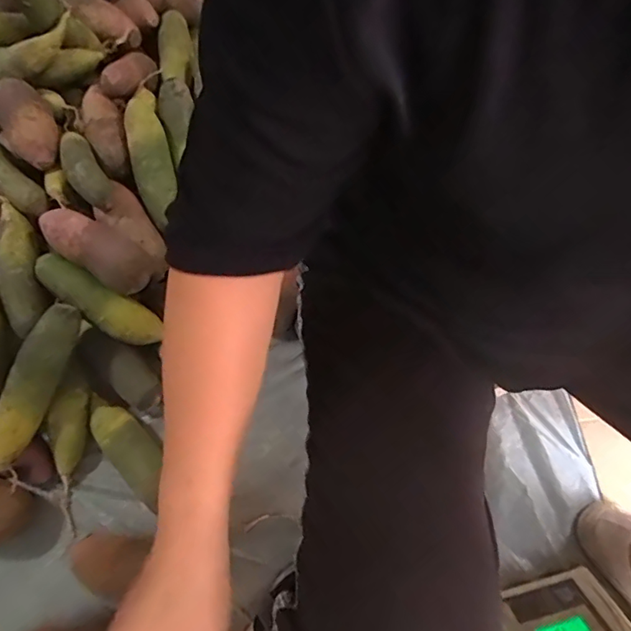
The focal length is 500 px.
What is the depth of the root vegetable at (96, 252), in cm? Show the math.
Opposite edges: (45, 213), (148, 283)
Real size ≈ 16.8 cm
Apparent size = sqrt((148 - 45)^2 + (283 - 213)^2) = 125 px
Distance from the camera = focal length * real size / apparent size = 500 * 16.8 / 125 = 67.2 cm
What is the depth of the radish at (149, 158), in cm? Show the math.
Opposite edges: (133, 95), (166, 224)
Real size ≈ 19.7 cm
Apparent size = sqrt((166 - 133)^2 + (224 - 95)^2) = 133 px
Distance from the camera = focal length * real size / apparent size = 500 * 19.7 / 133 = 74.1 cm
